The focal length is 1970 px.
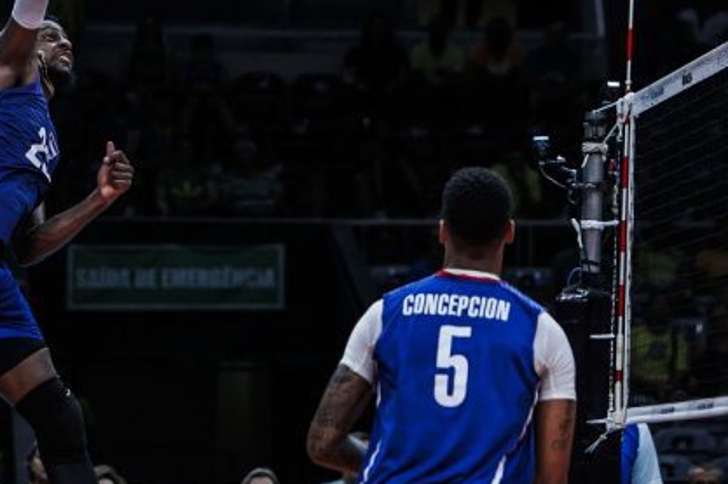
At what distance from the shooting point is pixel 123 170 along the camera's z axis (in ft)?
27.8

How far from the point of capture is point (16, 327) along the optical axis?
8032mm

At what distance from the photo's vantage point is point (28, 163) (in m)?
8.09

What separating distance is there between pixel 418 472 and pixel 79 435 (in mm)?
2269

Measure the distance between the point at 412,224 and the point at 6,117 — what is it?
10.6 meters

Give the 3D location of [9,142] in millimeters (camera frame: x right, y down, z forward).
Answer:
(-1450, -407, 8032)

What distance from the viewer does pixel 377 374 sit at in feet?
20.9

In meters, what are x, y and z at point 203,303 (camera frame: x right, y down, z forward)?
(-1.51, 0.57, 18.47)

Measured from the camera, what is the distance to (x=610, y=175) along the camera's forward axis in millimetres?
8988

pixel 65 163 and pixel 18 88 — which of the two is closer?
pixel 18 88

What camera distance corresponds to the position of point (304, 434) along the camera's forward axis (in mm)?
20169

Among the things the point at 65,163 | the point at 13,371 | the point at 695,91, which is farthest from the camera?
the point at 65,163

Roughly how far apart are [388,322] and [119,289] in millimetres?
12323

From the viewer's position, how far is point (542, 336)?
629cm

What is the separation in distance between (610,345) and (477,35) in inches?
607

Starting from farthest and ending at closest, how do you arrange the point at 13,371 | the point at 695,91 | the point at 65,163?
the point at 65,163 > the point at 695,91 > the point at 13,371

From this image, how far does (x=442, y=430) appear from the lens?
6.19 metres

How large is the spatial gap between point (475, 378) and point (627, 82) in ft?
9.10

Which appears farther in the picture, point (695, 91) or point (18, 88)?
point (695, 91)

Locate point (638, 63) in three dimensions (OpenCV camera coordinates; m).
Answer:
(2.97, -1.93, 21.26)

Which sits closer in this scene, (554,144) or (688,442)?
(688,442)

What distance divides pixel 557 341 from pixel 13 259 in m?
2.91

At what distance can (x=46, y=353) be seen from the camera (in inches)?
316
